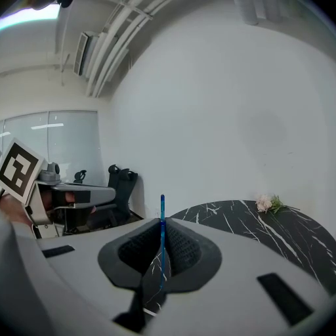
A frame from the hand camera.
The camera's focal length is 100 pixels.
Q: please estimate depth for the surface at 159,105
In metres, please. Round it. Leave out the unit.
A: 0.98
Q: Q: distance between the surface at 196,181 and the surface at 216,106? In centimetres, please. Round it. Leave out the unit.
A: 60
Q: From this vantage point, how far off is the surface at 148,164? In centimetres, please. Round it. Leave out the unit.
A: 125
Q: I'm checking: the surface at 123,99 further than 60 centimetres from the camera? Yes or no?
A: Yes
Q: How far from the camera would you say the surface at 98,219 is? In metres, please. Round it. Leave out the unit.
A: 0.99
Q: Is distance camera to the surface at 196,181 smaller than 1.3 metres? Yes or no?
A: Yes
